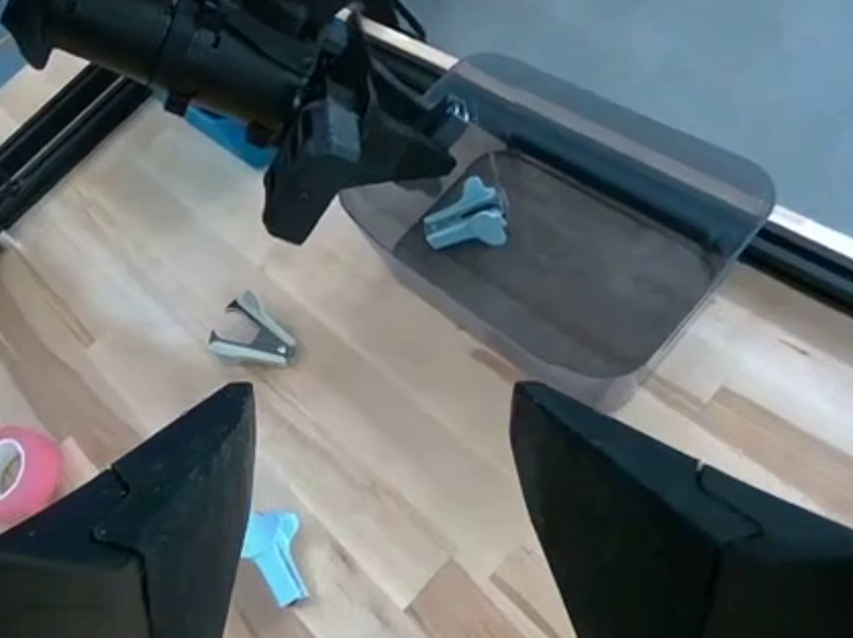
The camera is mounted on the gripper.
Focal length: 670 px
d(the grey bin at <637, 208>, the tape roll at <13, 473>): 45.3 centimetres
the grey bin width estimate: 17.7 centimetres
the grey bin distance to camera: 41.2 centimetres
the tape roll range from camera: 46.3 centimetres
